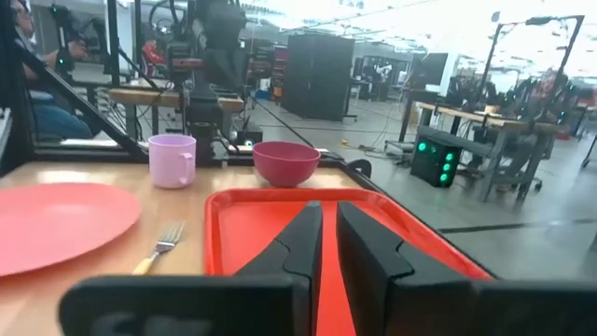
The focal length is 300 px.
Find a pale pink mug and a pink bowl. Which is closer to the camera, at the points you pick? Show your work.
Pale pink mug: pixel (173, 147), depth ~ 55.7 cm
Pink bowl: pixel (276, 164), depth ~ 62.2 cm
Depths: 55.7 < 62.2
Answer: pale pink mug
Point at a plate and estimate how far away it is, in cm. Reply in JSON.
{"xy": [62, 218], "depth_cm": 44.1}
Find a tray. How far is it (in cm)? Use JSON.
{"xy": [249, 215], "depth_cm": 51.9}
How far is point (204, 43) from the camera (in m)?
0.514
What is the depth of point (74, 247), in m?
0.381
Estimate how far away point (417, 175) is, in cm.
384.0
